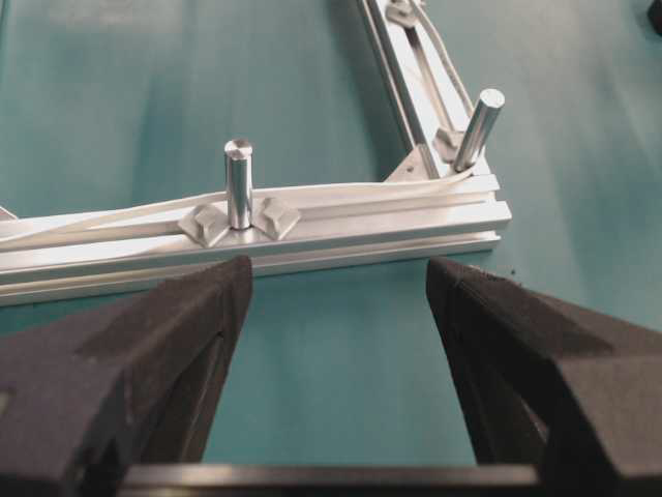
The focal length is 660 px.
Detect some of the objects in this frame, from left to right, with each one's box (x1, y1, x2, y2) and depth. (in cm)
- aluminum extrusion frame: [0, 0, 511, 305]; 34.3 cm
- metal cylindrical peg: [224, 139, 252, 230]; 27.7 cm
- metal cylindrical peg: [453, 89, 505, 172]; 31.0 cm

